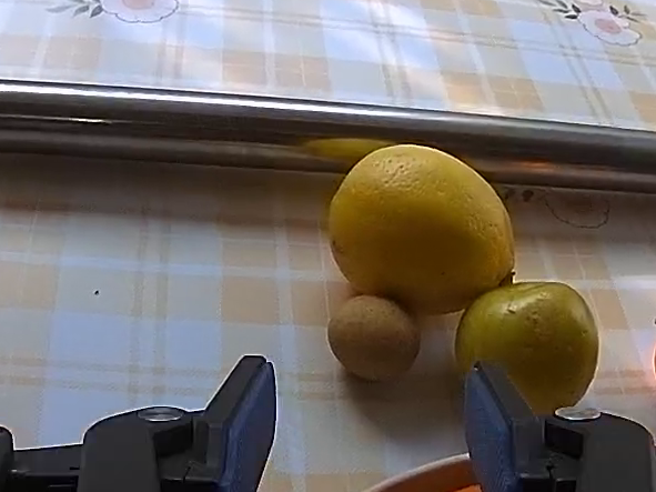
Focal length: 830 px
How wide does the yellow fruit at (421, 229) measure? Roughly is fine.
approximately 6 cm
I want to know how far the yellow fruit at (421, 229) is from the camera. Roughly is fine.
approximately 26 cm
